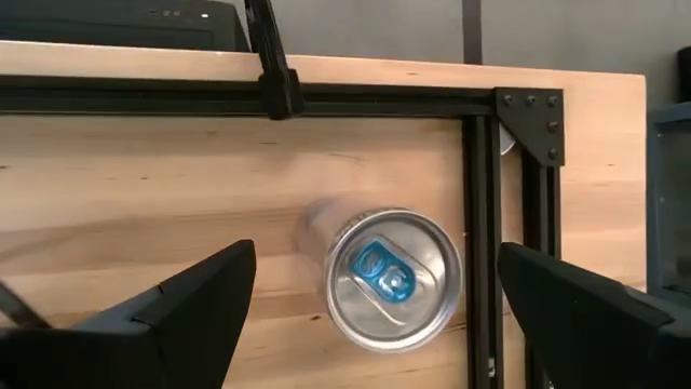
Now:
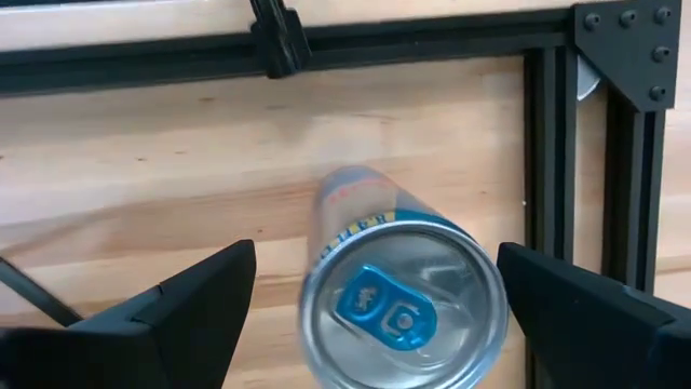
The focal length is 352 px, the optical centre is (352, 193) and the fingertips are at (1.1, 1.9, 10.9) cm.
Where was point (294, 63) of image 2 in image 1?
[292, 109]
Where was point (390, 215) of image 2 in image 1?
[390, 207]
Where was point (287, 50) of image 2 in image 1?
[289, 98]
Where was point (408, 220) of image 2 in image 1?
[402, 210]
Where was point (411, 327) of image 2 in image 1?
[399, 286]
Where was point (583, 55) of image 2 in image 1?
[503, 123]
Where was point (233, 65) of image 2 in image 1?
[240, 106]
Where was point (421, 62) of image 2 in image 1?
[387, 117]
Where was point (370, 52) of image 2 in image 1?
[350, 106]
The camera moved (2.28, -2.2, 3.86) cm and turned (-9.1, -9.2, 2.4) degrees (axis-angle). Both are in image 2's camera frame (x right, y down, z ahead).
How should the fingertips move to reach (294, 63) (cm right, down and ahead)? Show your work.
Same point in image 1: (292, 109)
Lens distortion: small
Corrected for the turn = (292, 109) rotated by (9.1, 9.2, -2.4) degrees = (343, 50)
Shift in x = 343 - 294 = 49 px
Pixels from centre = 343 - 352 = -9 px
Depth = (focal length × move right - pixels from centre × move ahead) / shift = (352 × 2.28 - (-9) × 3.86) / 49 = (802.56 - (-34.74)) / 49 = 837.3 / 49 = 17.1 cm
Right of the camera = (x - centre x) × depth / focal length = (294 - 352) × 17.1 / 352 = -2.8 cm
Down from the camera = (y - centre y) × depth / focal length = (63 - 193) × 17.1 / 352 = -6.3 cm
From the fingertips = (right, down, depth) - fingertips = (-2.8, -6.3, 17.1) - (1.1, 1.9, 10.9) = (-3.9, -8.2, 6.2) cm
Would closing now pinch that exact spot? no
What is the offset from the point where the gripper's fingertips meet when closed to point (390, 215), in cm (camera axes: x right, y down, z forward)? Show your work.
Same point in image 1: (390, 207)
Lens distortion: small
Corrected for the turn = (390, 207) rotated by (9.1, 9.2, -2.4) degrees = (449, 147)
Shift in y = 147 - 215 = -68 px
Pixels from centre = 147 - 193 = -46 px
Depth = (focal length × move down - pixels from centre × move ahead) / shift = (352 × (-2.2) - (-46) × 3.86) / (-68) = (-774.4 - (-177.56)) / (-68) = -596.84 / (-68) = 8.8 cm
Right of the camera = (x - centre x) × depth / focal length = (390 - 352) × 8.8 / 352 = 1.0 cm
Down from the camera = (y - centre y) × depth / focal length = (215 - 193) × 8.8 / 352 = 0.6 cm
From the fingertips = (right, down, depth) - fingertips = (1.0, 0.6, 8.8) - (1.1, 1.9, 10.9) = (-0.1, -1.3, -2.1) cm
Would closing now pinch that exact spot? no
